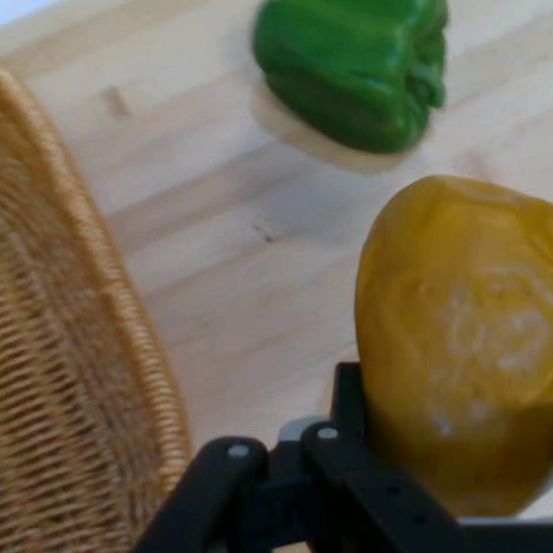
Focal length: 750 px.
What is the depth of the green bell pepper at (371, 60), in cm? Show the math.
True size ≈ 8.3 cm
Opposite edges: (256, 60), (443, 60)
Apparent size = 443 - 256 = 187 px
Depth = focal length · true size / apparent size = 750 · 8.3 / 187 = 33.3 cm
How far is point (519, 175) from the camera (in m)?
0.351
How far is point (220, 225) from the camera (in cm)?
36.0
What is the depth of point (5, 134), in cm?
33.7
